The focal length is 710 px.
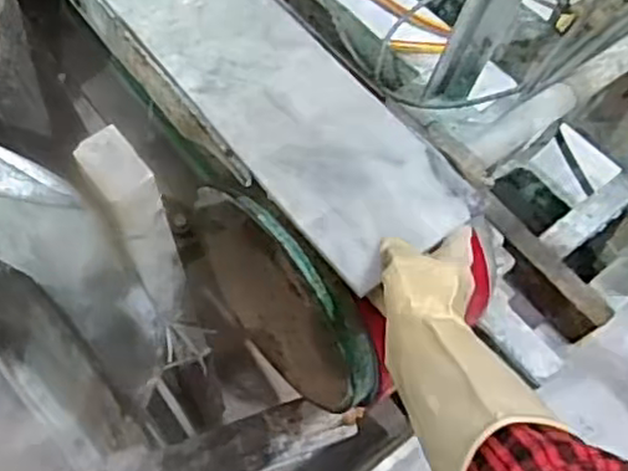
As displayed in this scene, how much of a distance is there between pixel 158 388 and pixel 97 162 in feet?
1.470

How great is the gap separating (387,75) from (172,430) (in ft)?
2.748

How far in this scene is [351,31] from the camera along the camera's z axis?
1525mm

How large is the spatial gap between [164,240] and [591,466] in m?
0.453

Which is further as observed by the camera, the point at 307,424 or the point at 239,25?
the point at 307,424

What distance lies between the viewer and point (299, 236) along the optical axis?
632mm

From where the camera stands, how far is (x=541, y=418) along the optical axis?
16.98 inches

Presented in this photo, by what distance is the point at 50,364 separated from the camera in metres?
1.199

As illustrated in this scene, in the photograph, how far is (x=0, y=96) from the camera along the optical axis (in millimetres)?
926

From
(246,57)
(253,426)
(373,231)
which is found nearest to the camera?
(373,231)

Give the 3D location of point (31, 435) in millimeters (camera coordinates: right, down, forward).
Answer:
(-495, 350, 1219)

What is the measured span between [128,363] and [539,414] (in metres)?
0.666

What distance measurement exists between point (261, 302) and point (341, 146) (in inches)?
10.38

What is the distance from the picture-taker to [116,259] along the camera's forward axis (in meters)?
0.748

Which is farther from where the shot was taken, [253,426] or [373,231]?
[253,426]

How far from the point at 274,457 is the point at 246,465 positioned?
0.112 feet

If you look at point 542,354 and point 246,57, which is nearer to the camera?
point 246,57

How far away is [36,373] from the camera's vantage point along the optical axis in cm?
122.8

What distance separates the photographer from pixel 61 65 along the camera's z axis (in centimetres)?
100.5

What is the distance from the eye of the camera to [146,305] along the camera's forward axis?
2.604 feet

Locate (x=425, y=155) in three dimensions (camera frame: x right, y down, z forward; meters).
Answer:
(0.098, -0.075, 0.669)

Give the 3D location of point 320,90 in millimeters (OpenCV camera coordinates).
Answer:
(4, -141, 684)

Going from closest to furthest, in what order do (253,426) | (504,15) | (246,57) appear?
(246,57) → (253,426) → (504,15)
